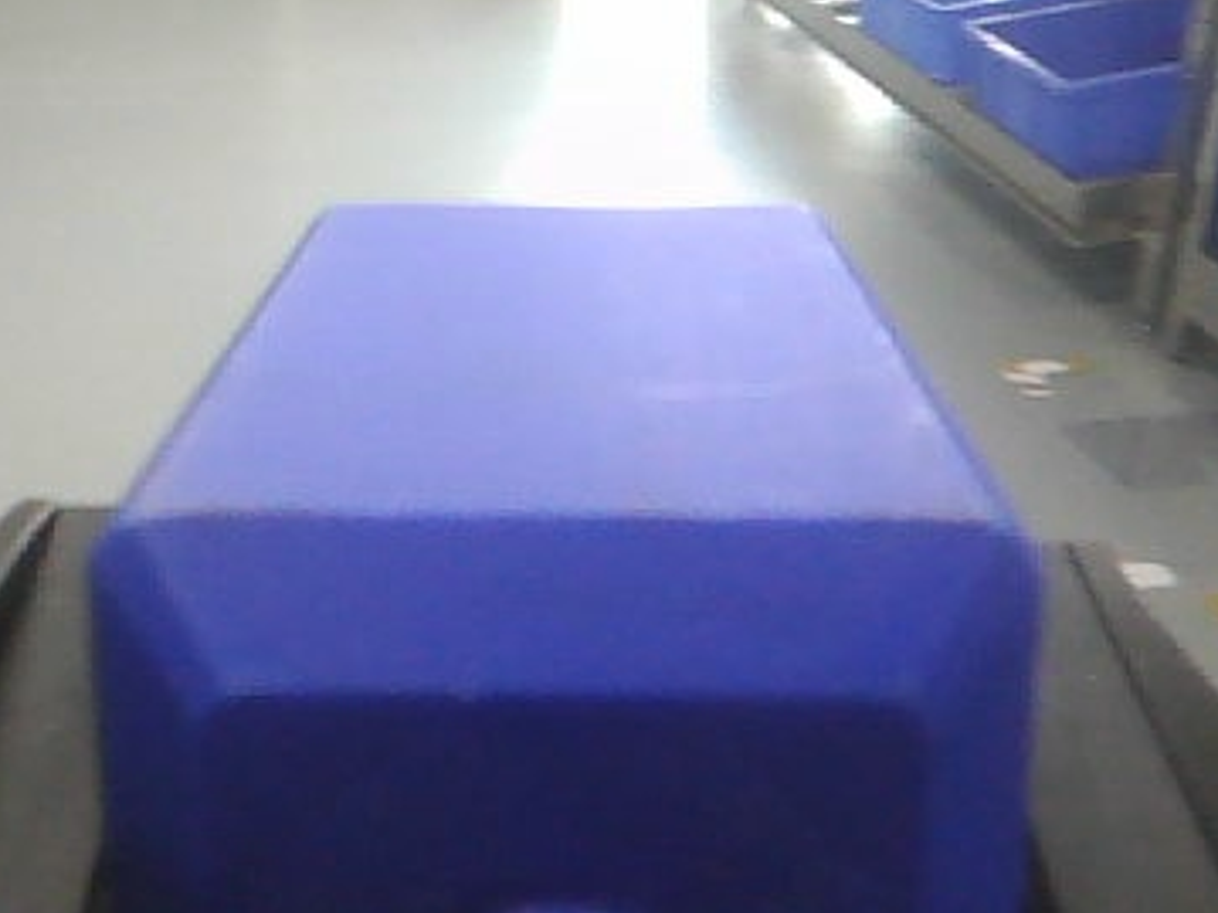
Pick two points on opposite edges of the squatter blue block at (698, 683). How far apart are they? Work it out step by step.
True size ≈ 4.2 cm
Endpoints: (100, 683), (1033, 683)
Size in the image = 1033 - 100 = 933 px
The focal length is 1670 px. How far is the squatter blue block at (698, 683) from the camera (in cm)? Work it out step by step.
Depth = focal length · true size / size in the image = 1670 · 4.2 / 933 = 7.5 cm
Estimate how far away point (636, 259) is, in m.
0.112
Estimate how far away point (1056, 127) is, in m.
2.497
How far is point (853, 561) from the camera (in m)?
0.075
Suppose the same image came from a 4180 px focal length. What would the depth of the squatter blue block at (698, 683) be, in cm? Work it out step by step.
Depth = focal length · true size / size in the image = 4180 · 4.2 / 933 = 18.8 cm
